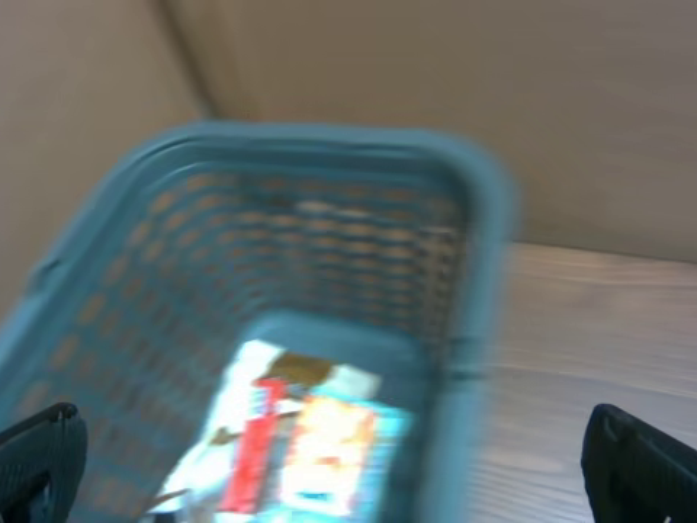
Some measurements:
Give the two-axis move, ignoring depth, that centers the gripper on the red bar wrapper at (241, 496). I need it in cm. Format: JSON Count right and up as positive.
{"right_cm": -7.9, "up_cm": -31.0}
if the hand moves 9 cm straight ahead, does it still fall short of the red bar wrapper at (241, 496)
Format: JSON
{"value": true}
